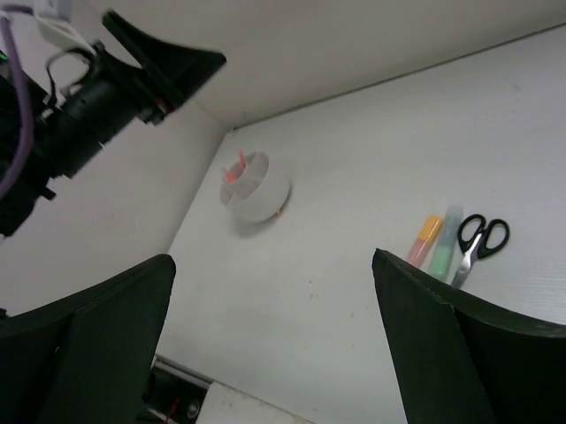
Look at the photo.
> The green highlighter located at (439, 269): nearer than 80 cm to the end effector's fingertips?
[a] Yes
[b] No
a
> fingertips to the orange highlighter located at (431, 229), forward component along the gripper's axis only?
[a] 36 cm
[b] 86 cm
[c] 56 cm
[d] 24 cm
d
> Sideways, where's the orange highlighter located at (431, 229) compared to the fingertips?
[a] left by 23 cm
[b] right by 23 cm
b
